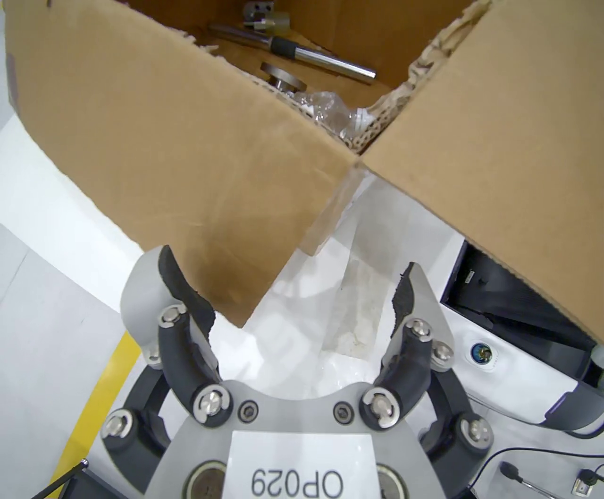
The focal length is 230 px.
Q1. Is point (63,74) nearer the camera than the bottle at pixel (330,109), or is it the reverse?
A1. Point (63,74)

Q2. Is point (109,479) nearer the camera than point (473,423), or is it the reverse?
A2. Point (473,423)

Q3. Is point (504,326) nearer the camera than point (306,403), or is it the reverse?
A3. Point (306,403)

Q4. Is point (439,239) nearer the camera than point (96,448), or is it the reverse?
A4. Point (439,239)

